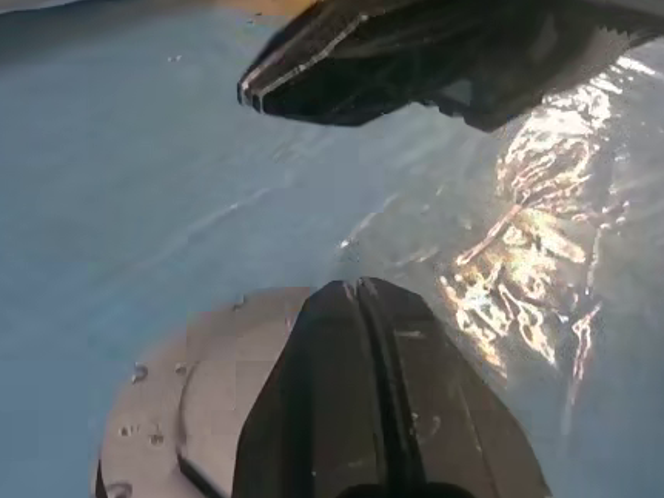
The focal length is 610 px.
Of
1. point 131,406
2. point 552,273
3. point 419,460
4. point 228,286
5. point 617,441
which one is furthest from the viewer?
point 552,273

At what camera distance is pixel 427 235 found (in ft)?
1.022

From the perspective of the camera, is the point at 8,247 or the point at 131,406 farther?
the point at 8,247

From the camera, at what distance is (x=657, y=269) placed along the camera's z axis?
308 millimetres

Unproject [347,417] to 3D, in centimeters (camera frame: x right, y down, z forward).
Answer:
(0.2, 1.8, 6.5)

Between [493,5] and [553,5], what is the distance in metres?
0.016

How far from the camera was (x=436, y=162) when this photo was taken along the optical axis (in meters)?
0.386

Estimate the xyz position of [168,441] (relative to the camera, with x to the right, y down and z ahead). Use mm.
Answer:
(-38, 45, 139)

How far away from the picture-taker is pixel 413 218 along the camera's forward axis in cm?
32.5

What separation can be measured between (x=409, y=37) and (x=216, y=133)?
25.7 centimetres

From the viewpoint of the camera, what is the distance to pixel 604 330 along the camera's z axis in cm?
26.2

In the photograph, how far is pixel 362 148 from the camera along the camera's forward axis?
393 mm

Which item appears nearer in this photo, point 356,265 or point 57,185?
point 356,265

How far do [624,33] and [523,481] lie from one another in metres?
0.129

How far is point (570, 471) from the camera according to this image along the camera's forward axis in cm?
20.0

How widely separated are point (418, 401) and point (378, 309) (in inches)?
0.74

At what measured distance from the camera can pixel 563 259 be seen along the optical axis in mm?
305

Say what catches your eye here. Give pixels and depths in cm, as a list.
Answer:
- lid (194, 409): 14.2 cm
